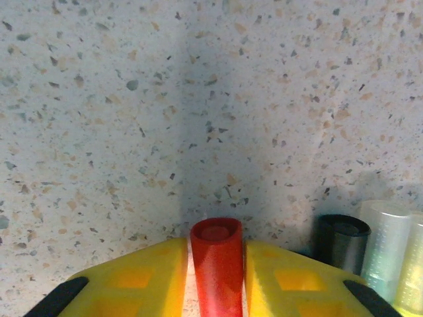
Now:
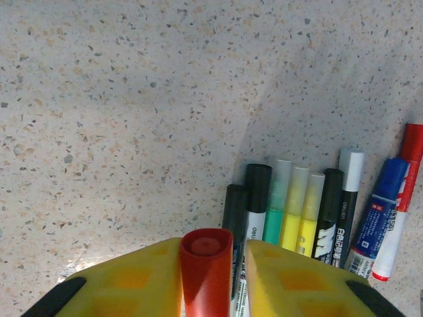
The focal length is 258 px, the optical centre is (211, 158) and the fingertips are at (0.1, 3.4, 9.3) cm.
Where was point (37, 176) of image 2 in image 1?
out of view
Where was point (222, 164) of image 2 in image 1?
[272, 217]
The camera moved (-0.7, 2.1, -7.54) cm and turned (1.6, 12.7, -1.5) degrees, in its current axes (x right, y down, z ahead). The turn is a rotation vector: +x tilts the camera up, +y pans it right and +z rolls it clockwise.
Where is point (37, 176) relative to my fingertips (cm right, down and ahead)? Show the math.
Match in image 1: out of view, so can't triangulate
Depth: about 13.8 cm
Right of the camera = (x - centre x) * depth / focal length = (37 - 211) * 13.8 / 258 = -9.3 cm
Down from the camera = (y - centre y) * depth / focal length = (176 - 158) * 13.8 / 258 = 1.0 cm
From the fingertips = (right, down, depth) - fingertips = (-9.3, 1.0, 13.8) - (0.1, 3.4, 9.3) = (-9.4, -2.4, 4.5) cm
Between the fingers? no
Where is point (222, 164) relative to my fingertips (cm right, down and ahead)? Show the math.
Match in image 1: (272, 217)
Lens distortion: small
With the camera's turn undone = (272, 217) rotated by (-1.6, -12.7, 1.5) degrees = (212, 224)
Disparity in y = 224 - 164 = 60 px
Pixels from centre = 224 - 158 = 66 px
Depth = (focal length * move down - pixels from centre * move ahead) / disparity = (258 * 2.1 - 66 * (-7.54)) / 60 = (541.8 - (-497.64)) / 60 = 1039.44 / 60 = 17.3 cm
Right of the camera = (x - centre x) * depth / focal length = (222 - 211) * 17.3 / 258 = 0.7 cm
Down from the camera = (y - centre y) * depth / focal length = (164 - 158) * 17.3 / 258 = 0.4 cm
From the fingertips = (right, down, depth) - fingertips = (0.7, 0.4, 17.3) - (0.1, 3.4, 9.3) = (0.6, -3.0, 8.0) cm
Between the fingers? no
